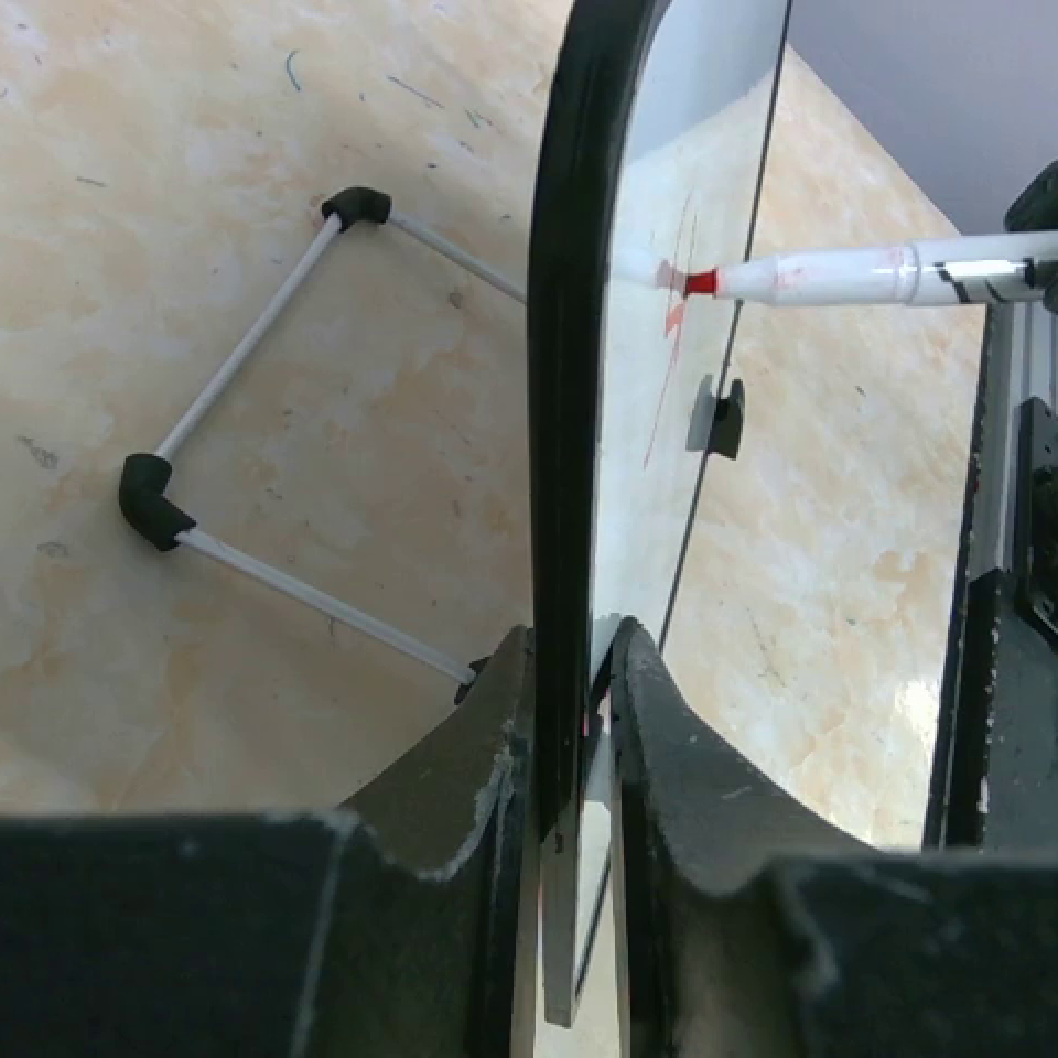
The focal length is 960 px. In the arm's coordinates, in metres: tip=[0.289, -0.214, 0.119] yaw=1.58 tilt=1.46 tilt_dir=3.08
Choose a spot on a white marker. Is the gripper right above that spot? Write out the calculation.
White marker: at (860, 276)
Going straight down, the gripper lands at: (333, 823)
Gap right in the picture ≈ 0.015 m
Gap up in the picture ≈ 0.043 m
Picture right, in the arm's axes = (cos(yaw), sin(yaw)) = (cos(1.58), sin(1.58)) = (-0.009, 1.000)
Picture up, in the arm's axes = (-sin(yaw), cos(yaw)) = (-1.000, -0.009)
Move = gap right × picture right + gap up × picture up = 0.015 × (-0.009, 1.000) + 0.043 × (-1.000, -0.009) = (-0.043, 0.015) m
Target = tip + move = (0.289, -0.214) + (-0.043, 0.015) = (0.246, -0.199) m
Distance to move = √((-0.043)² + 0.015²) = 0.046 m
Lined up (within 0.02 m)? 0.046 ≥ 0.02, so no
